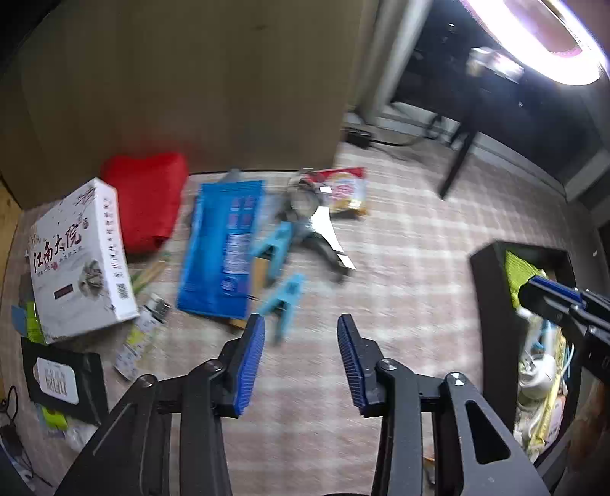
Need depth of the plaid carpet @ (400, 237) from the camera. Use a full sentence. Not visible? Then just say "absent". The z-distance from the camera to the plaid carpet @ (400, 237) is 8.3 inches.
Tell me whether pixel (367, 390) is closer to the camera than pixel (150, 110). Yes.
Find a red pouch. Give the pixel, then the depth in inches. Not visible? Then just say "absent". (148, 202), 6.3 inches
Point to the blue flat pack, then give the depth in inches. Not visible? Then just say "absent". (225, 244), 6.9 inches
At what distance from the camera does the snack packet @ (349, 193) appear? Use a full sentence. Not visible? Then just say "absent". The snack packet @ (349, 193) has a depth from the camera of 8.3 inches.
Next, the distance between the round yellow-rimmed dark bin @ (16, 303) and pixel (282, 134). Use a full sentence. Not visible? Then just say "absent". absent
